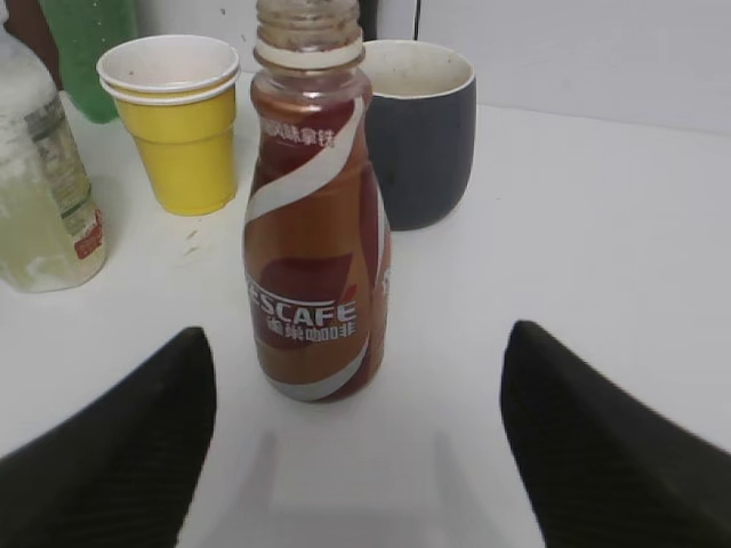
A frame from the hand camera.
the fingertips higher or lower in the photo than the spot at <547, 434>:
Higher.
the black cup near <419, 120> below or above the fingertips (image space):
Above.
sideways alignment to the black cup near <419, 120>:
0.031 m right.
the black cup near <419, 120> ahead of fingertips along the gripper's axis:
0.174 m.
